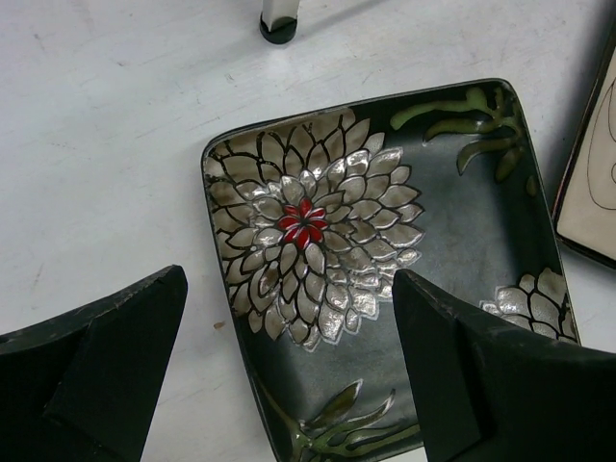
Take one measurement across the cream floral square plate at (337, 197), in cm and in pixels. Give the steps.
True size ≈ 19.4 cm
Opposite edges: (233, 312), (552, 236)
Size in the image = √((552 − 233)² + (312 − 236)²) = 328 px
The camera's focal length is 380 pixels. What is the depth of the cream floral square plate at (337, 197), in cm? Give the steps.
Distance = focal length × true size / size in the image = 380 × 19.4 / 328 = 22.5 cm
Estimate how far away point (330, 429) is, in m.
0.210
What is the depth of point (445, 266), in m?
0.231
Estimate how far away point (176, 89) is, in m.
0.231
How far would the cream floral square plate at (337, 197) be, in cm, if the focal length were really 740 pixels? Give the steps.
Distance = focal length × true size / size in the image = 740 × 19.4 / 328 = 43.8 cm
